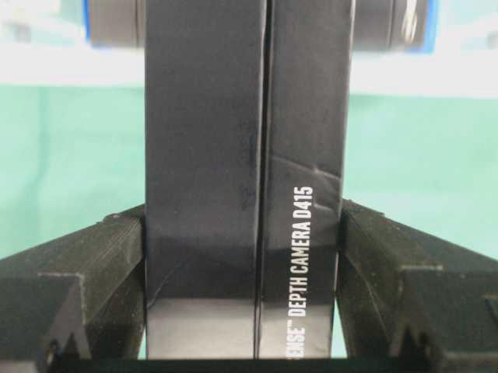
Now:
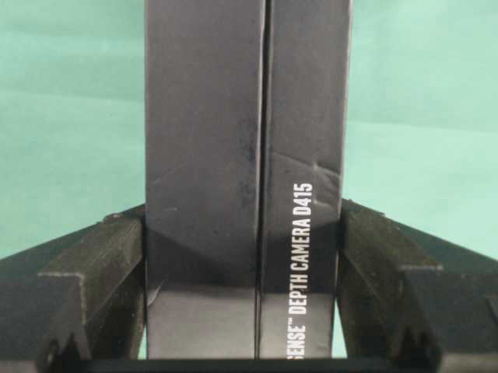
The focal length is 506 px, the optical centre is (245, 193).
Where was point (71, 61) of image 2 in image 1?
hidden
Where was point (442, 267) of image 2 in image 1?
on the gripper
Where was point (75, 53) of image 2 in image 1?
hidden
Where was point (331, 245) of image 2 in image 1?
moved
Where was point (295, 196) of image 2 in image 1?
moved
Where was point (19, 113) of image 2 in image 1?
[122, 191]
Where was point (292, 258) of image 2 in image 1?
moved
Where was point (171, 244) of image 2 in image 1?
moved
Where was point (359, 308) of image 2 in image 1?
on the gripper
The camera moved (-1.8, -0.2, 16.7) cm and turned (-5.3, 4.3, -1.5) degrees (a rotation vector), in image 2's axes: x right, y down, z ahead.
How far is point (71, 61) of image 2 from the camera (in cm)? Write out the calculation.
In image 1: hidden, so can't triangulate
Depth by eye ≈ 28.1 cm
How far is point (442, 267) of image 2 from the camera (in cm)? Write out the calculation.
In image 1: it moves with the camera, so can't triangulate
Depth by eye ≈ 9.5 cm
